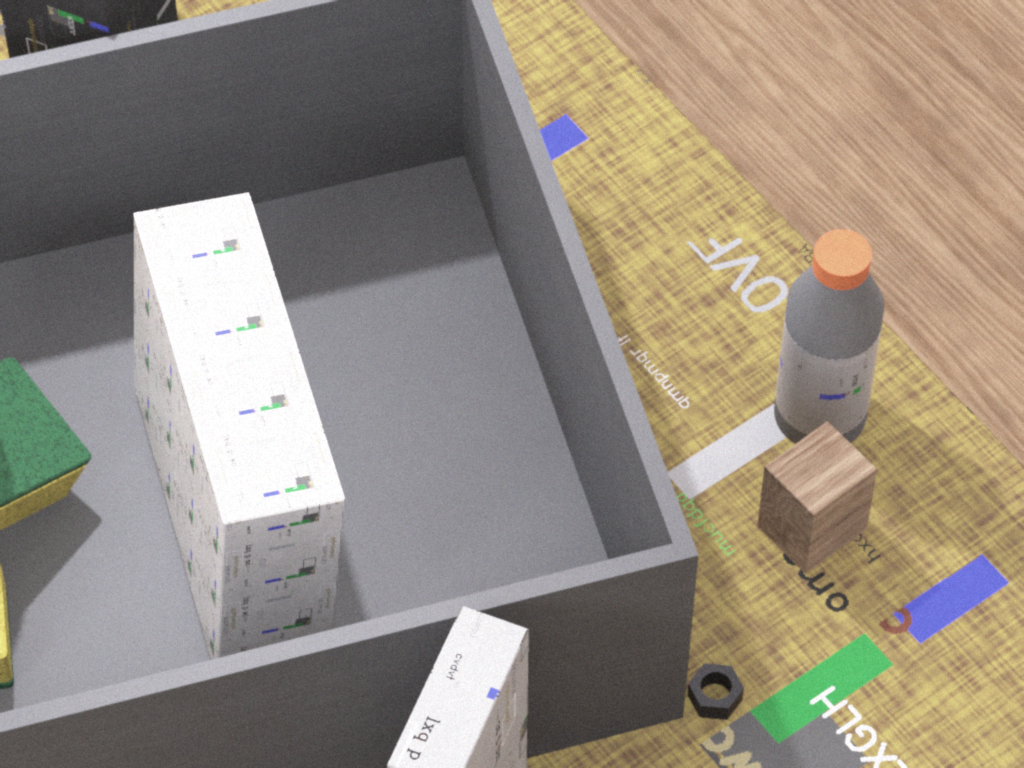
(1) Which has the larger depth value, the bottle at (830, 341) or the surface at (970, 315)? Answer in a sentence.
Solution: Of the bottle at (830, 341) and the surface at (970, 315), the one farther from the camera is the surface at (970, 315).
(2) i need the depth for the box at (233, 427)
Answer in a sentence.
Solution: The distance between the lens and the box at (233, 427) is 5.8 feet.
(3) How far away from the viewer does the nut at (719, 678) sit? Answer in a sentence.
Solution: Along the camera's viewing axis, the nut at (719, 678) is 6.2 feet out.
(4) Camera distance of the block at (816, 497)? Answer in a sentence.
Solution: The estimated depth of the block at (816, 497) from the camera is 6.2 feet.
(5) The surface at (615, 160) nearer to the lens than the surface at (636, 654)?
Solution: no
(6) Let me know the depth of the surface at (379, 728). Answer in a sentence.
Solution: Along the camera's viewing axis, the surface at (379, 728) is 5.9 feet out.
